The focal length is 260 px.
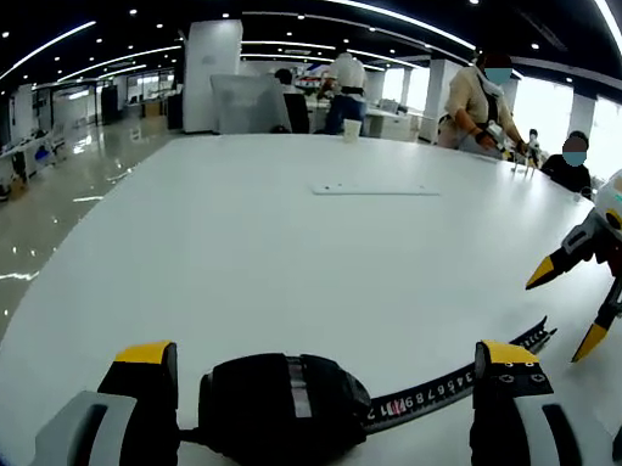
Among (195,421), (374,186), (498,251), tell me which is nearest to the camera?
(195,421)

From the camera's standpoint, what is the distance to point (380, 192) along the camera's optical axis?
0.509m

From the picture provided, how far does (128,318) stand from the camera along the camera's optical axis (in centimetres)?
20.1

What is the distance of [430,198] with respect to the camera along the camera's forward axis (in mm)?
512

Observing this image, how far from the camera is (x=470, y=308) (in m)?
0.239

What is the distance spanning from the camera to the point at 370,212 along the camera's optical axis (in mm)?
435

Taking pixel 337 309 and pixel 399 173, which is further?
pixel 399 173

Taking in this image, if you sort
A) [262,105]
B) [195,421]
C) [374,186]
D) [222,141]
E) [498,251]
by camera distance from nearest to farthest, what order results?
1. [195,421]
2. [498,251]
3. [374,186]
4. [222,141]
5. [262,105]

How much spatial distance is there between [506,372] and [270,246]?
29.4 cm

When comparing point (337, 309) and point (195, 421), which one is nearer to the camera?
point (195, 421)

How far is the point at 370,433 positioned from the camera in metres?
0.131

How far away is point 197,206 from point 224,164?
0.248 meters

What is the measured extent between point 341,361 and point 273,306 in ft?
0.282

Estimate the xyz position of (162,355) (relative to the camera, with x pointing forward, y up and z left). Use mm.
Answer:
(83, -49, 61)

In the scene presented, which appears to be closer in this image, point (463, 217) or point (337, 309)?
point (337, 309)

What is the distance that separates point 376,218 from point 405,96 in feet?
18.727

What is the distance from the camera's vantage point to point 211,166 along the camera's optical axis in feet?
2.015

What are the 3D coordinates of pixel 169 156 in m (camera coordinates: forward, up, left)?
(0.704, 0.238, 0.450)

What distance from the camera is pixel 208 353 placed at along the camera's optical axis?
18.9cm

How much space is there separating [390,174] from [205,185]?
443 millimetres

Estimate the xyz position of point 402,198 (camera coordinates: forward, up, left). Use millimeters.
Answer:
(498, 70, -184)

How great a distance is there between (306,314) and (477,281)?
0.221 metres

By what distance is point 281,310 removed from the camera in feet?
0.778
